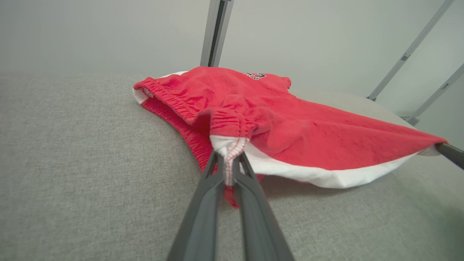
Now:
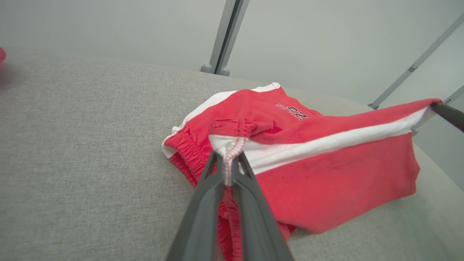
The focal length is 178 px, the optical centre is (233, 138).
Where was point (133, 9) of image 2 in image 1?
[115, 24]
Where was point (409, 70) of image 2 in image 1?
[401, 59]
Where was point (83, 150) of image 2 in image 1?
[46, 175]
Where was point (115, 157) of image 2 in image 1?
[84, 179]
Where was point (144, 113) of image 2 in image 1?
[122, 126]
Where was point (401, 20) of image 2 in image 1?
[388, 9]
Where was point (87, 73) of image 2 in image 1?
[59, 89]
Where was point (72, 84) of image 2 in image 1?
[40, 101]
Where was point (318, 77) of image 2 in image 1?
[312, 74]
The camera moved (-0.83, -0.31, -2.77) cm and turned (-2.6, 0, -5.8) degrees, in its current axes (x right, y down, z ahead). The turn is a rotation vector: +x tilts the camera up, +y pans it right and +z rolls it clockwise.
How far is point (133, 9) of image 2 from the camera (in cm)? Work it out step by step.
In image 1: (115, 24)
Lens distortion: too large to triangulate
Depth ~ 47.4 cm
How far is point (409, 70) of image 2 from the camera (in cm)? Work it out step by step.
In image 1: (401, 59)
Lens distortion: too large to triangulate
Depth ~ 93.5 cm
